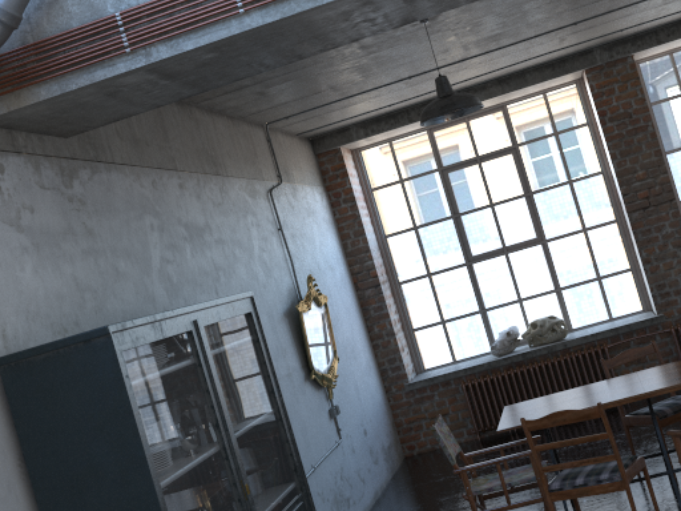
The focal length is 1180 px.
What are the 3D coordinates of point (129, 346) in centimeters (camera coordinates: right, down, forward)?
(-94, 40, 523)

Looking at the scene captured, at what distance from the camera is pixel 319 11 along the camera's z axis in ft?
17.9

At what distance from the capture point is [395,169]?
47.6 ft

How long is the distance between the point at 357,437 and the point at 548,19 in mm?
4429

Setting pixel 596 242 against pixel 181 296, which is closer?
pixel 181 296

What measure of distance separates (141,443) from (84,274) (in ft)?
5.52

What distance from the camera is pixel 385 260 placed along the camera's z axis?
14459 millimetres

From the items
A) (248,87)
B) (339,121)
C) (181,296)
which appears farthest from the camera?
(339,121)

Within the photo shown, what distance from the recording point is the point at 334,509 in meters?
10.1

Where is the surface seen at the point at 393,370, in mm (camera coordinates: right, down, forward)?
(614, 1346, 13804)

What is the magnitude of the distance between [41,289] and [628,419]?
5.34 meters

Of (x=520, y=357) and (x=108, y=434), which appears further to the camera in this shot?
(x=520, y=357)

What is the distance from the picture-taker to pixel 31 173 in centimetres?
616

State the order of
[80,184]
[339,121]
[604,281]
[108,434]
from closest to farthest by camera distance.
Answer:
[108,434]
[80,184]
[339,121]
[604,281]

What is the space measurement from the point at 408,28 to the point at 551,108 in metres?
5.51

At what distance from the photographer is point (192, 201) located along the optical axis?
871cm

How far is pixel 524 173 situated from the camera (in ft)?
46.5

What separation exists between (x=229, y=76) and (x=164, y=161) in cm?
211

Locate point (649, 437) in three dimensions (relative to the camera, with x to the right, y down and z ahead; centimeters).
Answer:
(287, 168, 1097)

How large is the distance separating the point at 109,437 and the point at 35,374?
0.43 m

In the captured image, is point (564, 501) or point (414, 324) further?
point (414, 324)

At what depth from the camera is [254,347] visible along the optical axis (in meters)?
7.17

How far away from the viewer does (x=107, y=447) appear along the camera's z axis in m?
5.05
